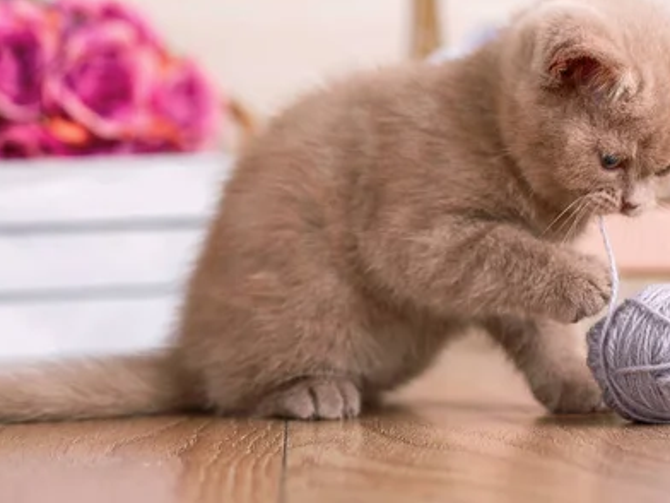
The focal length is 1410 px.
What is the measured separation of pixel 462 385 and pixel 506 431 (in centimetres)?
45

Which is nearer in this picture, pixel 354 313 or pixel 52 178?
pixel 354 313

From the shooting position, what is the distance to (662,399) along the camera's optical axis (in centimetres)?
129

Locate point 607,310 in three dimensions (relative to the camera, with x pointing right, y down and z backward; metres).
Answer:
(0.25, 0.06, -1.32)

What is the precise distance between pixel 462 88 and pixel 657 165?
221 millimetres

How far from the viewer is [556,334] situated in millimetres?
1458

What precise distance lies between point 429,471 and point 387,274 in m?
0.31

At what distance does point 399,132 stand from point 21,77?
3.06 feet

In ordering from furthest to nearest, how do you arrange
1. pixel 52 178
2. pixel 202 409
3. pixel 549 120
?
pixel 52 178 > pixel 202 409 > pixel 549 120

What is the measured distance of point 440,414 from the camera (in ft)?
4.74

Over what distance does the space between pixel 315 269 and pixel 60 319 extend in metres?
0.83

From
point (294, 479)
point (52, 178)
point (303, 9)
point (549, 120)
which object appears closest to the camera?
point (294, 479)

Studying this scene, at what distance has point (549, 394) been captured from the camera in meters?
1.43

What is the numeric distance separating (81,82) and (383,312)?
88cm

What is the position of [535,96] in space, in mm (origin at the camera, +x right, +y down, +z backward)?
(185, -143, -1294)

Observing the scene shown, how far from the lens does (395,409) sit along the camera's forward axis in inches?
59.3

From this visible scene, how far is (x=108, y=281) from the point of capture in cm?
216

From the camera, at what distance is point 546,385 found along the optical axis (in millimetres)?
1429

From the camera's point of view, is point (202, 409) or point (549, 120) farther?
point (202, 409)

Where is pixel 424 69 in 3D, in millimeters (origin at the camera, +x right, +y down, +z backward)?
(94, -190, -1468)

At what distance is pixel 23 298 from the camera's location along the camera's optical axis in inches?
83.2

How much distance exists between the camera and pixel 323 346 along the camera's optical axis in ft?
4.67

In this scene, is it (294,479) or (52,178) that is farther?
(52,178)
